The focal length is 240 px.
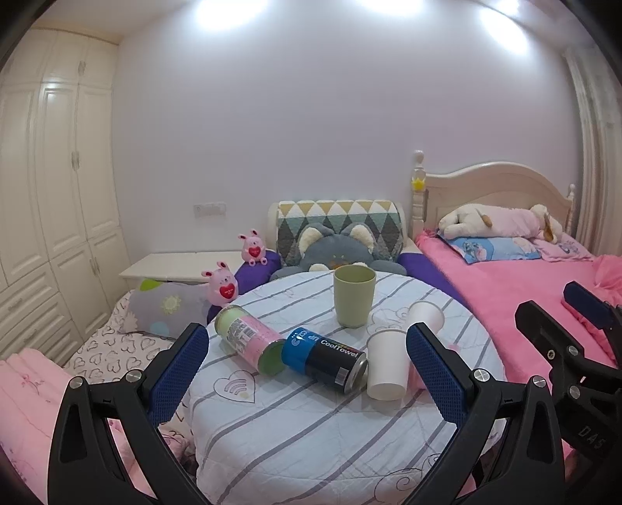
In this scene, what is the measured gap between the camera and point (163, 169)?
1.373 m

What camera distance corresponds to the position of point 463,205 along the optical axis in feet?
3.876

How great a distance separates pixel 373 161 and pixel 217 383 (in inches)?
50.80

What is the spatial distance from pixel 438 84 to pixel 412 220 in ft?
2.922

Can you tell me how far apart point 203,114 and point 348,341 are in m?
1.508

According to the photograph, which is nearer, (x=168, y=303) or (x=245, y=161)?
(x=168, y=303)

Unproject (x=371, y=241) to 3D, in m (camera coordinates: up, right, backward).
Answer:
(0.068, 0.315, -1.122)

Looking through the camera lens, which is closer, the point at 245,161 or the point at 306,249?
the point at 306,249

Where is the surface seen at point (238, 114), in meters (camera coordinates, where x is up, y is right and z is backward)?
(0.842, -0.395, -1.208)

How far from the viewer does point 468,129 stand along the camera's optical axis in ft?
3.528

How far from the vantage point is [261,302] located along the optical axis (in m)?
0.527

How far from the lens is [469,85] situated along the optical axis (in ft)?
3.129

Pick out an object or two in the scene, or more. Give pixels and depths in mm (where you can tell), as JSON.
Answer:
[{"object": "green cup", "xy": [353, 301], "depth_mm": 404}, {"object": "wardrobe", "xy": [51, 217]}]

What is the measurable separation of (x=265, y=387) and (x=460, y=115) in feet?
5.355

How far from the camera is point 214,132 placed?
1260mm

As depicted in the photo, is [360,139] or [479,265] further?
[360,139]

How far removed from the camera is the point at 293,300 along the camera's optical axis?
530 mm

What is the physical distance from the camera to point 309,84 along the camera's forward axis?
1.106 m
